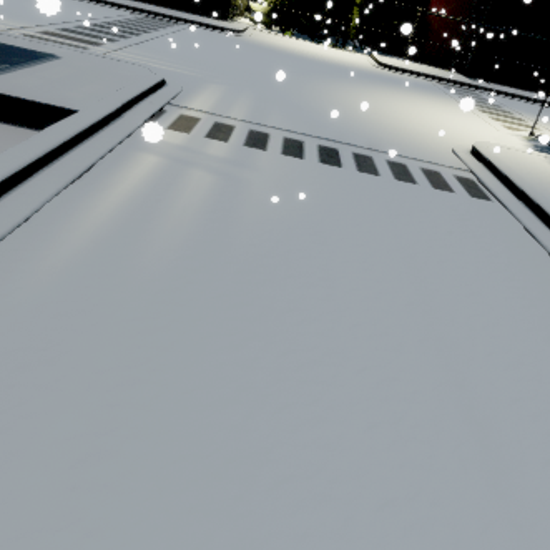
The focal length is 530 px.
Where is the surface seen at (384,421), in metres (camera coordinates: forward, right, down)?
(3.90, 0.79, 1.05)

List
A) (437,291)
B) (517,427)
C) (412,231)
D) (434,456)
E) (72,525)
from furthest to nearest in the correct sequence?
(412,231) > (437,291) > (517,427) > (434,456) > (72,525)

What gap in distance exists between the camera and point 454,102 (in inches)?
834

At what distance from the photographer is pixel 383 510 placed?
3226 millimetres

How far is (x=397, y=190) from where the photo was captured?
8.99 metres

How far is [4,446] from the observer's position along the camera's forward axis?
300cm

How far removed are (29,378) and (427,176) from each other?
8559 millimetres

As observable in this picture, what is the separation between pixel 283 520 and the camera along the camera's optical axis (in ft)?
9.85

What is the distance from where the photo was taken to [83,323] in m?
4.10

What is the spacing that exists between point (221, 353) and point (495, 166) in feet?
29.5

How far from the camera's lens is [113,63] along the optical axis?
39.6ft

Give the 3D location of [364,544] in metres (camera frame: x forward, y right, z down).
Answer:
(2.99, 0.49, 1.47)

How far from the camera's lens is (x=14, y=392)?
334 centimetres

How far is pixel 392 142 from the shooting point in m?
12.3

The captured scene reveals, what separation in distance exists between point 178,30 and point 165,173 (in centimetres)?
1875

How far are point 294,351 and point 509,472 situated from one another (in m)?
1.74

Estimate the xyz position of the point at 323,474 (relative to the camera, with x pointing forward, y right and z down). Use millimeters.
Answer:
(3352, 295, 1227)

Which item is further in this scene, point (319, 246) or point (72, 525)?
point (319, 246)

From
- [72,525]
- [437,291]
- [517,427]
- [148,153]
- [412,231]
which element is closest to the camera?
[72,525]

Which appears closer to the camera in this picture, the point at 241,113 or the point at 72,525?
the point at 72,525

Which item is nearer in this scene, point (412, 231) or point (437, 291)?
point (437, 291)

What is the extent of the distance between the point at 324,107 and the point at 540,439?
463 inches

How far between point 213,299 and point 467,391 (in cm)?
228
